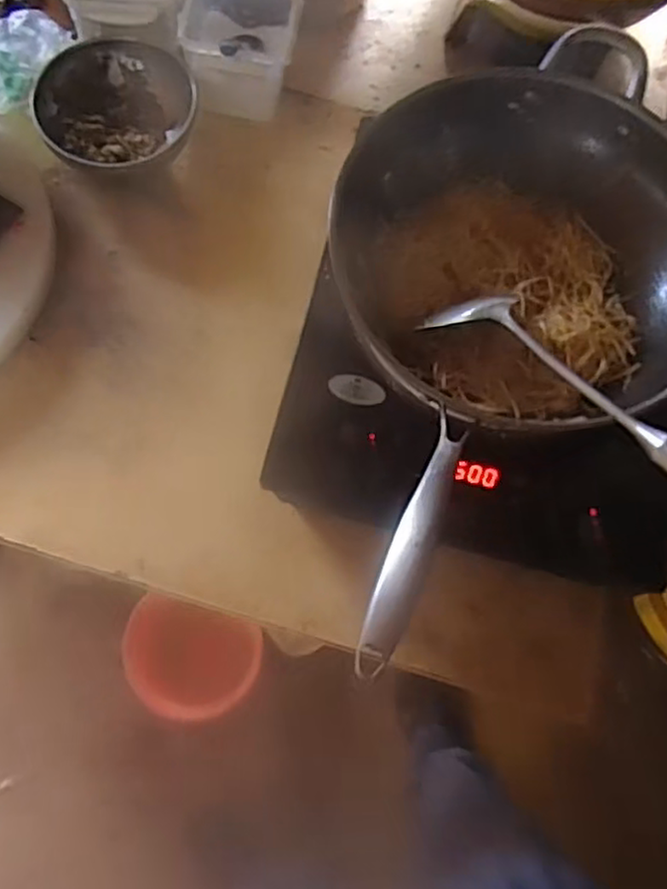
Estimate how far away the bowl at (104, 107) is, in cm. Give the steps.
Edges: (30, 106), (197, 106)
Actual size ≈ 18.7 cm
Size in pixels = 197 - 30 = 167 px
Focal length ≈ 690 px
Distance from the camera = focal length * actual size / size in pixels = 690 * 18.7 / 167 = 77.3 cm
